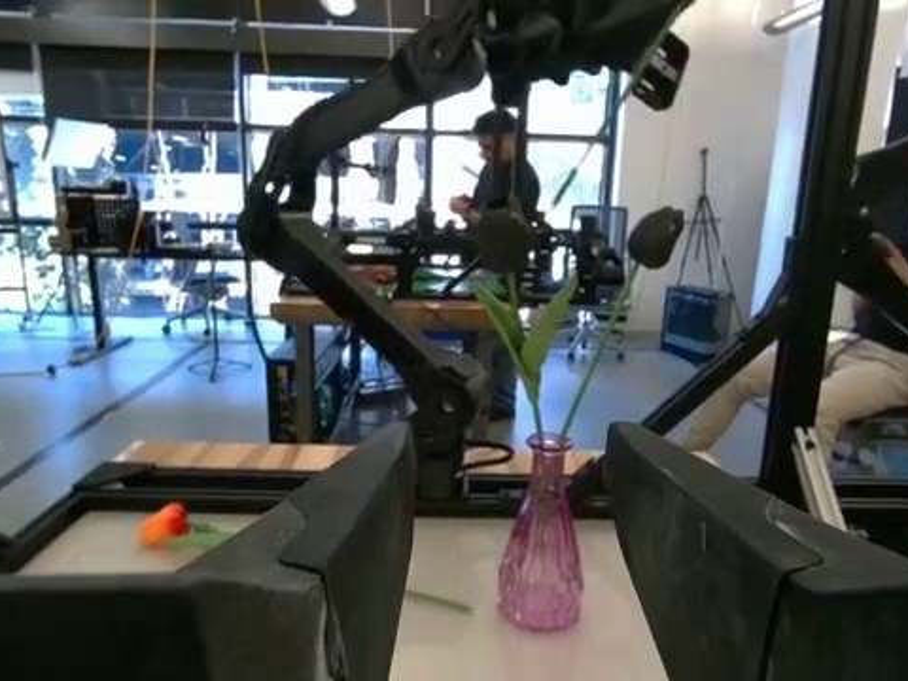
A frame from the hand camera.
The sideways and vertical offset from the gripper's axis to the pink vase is 57 mm to the right and 263 mm down.
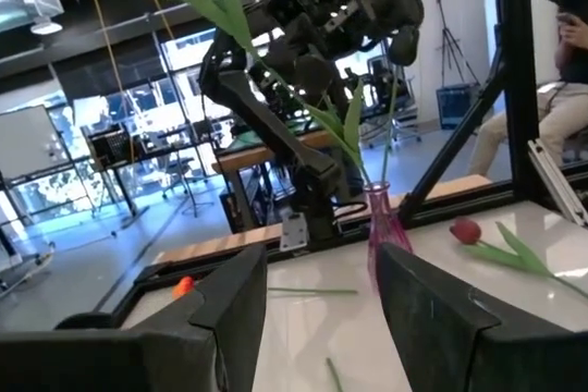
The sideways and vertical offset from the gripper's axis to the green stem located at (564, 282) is 305 mm to the right and 171 mm down.
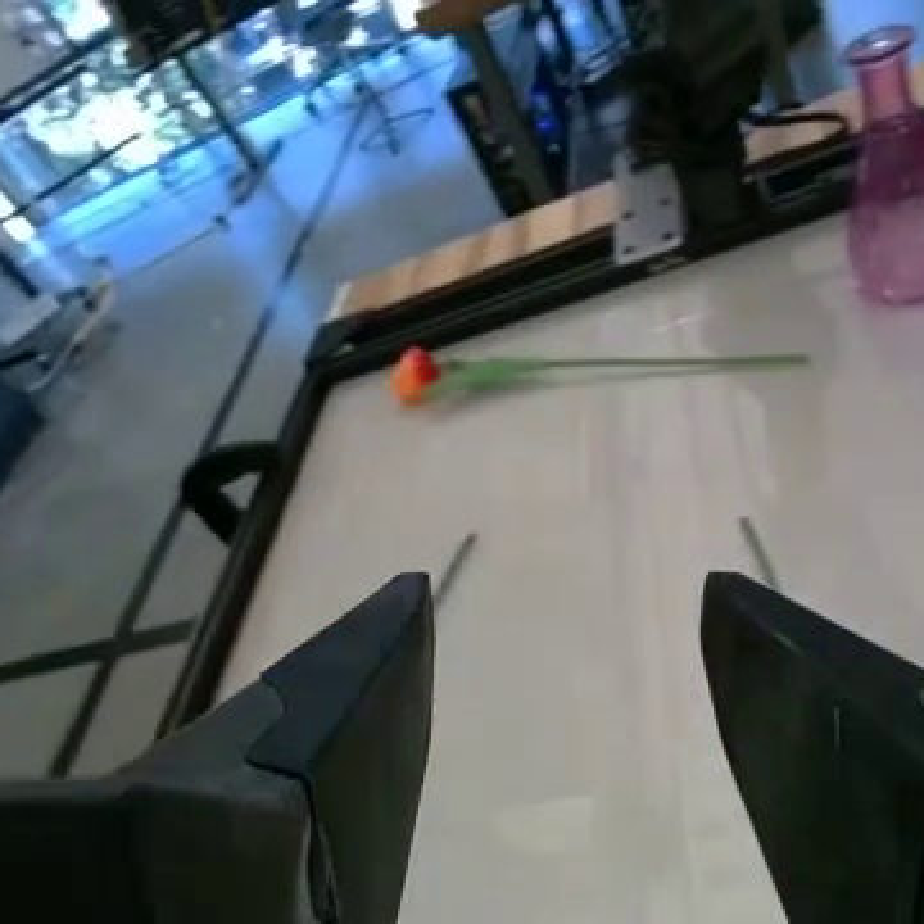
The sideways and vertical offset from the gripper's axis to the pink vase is 223 mm to the right and 10 mm up.
